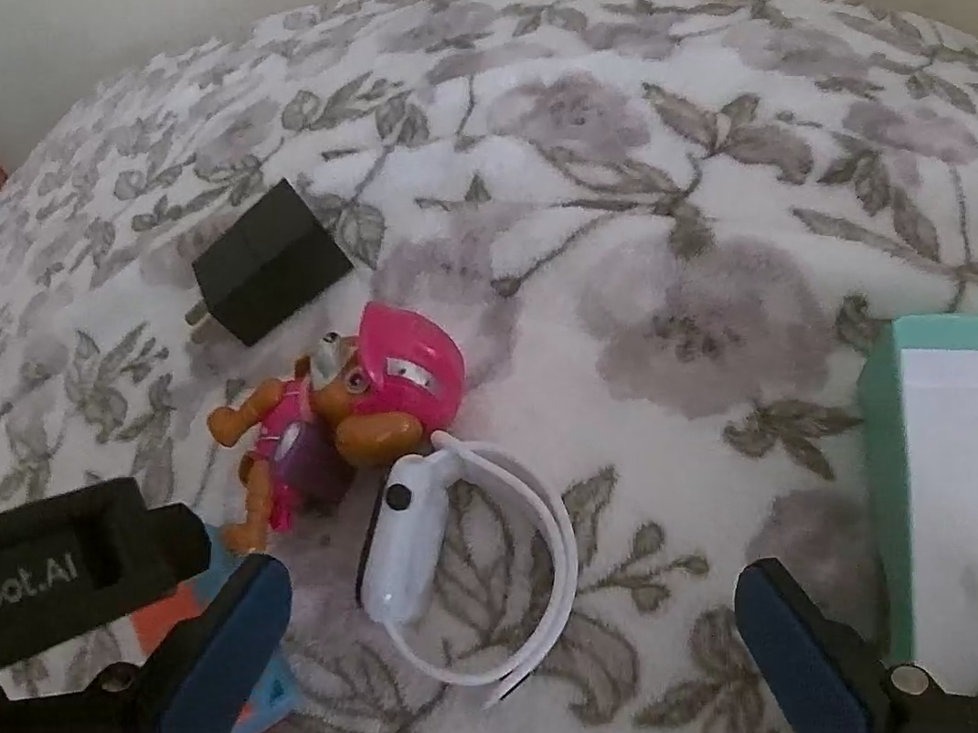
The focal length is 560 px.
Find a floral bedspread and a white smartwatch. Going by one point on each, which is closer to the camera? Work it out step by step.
Floral bedspread: pixel (749, 233), depth ≈ 15.3 cm
White smartwatch: pixel (404, 538), depth ≈ 11.7 cm
Compare the depths: 11.7 < 15.3
Closer: white smartwatch
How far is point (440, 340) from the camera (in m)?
0.143
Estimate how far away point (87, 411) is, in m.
0.203
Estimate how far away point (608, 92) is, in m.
0.218
